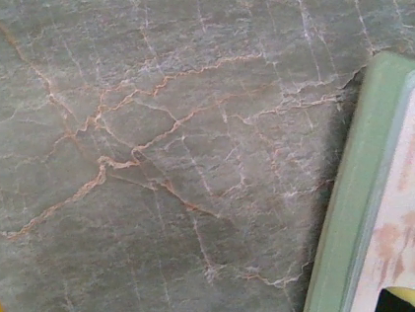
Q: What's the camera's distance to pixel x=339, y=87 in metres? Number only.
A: 0.146
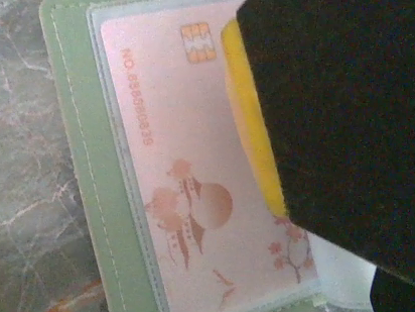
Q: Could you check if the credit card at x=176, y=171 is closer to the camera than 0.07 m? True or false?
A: False
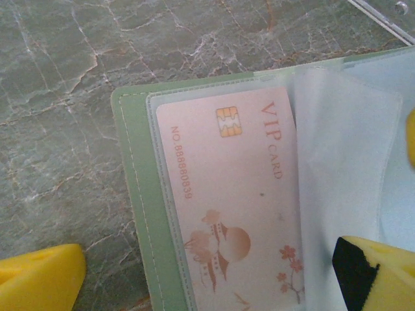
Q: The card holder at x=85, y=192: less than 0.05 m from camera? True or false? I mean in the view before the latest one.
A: False
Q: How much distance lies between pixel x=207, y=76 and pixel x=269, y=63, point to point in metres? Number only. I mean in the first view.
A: 0.023
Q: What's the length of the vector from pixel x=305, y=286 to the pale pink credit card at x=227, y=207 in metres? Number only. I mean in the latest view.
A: 0.044
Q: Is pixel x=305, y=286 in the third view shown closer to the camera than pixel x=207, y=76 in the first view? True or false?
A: True
